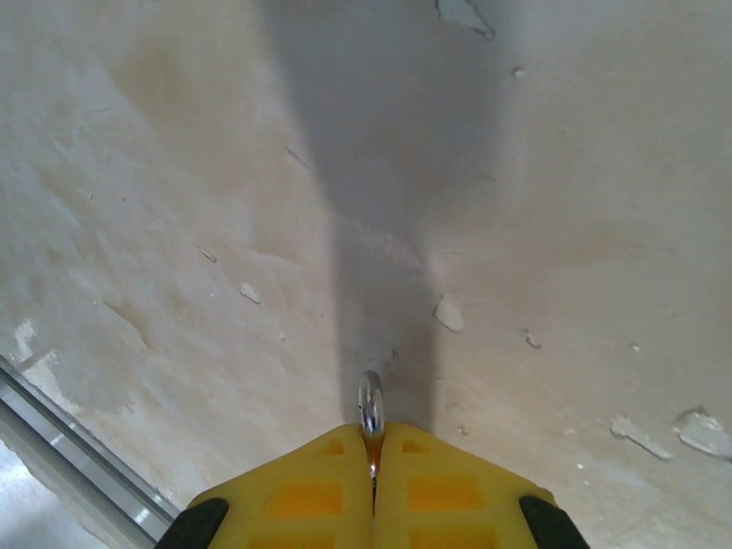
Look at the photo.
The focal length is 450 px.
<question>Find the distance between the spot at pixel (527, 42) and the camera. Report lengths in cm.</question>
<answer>That's 6.8 centimeters.</answer>
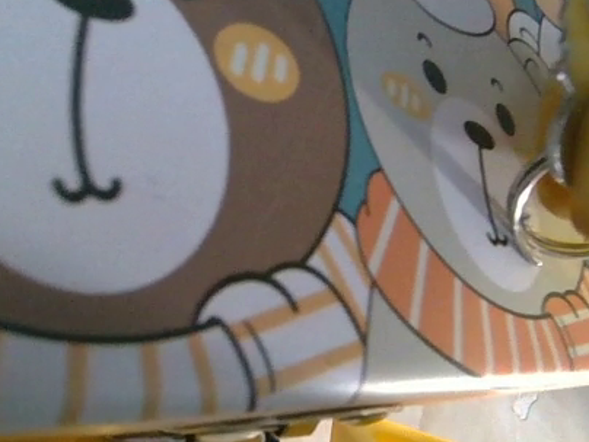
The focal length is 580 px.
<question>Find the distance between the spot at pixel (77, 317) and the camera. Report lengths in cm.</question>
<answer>That's 3.2 centimeters.</answer>
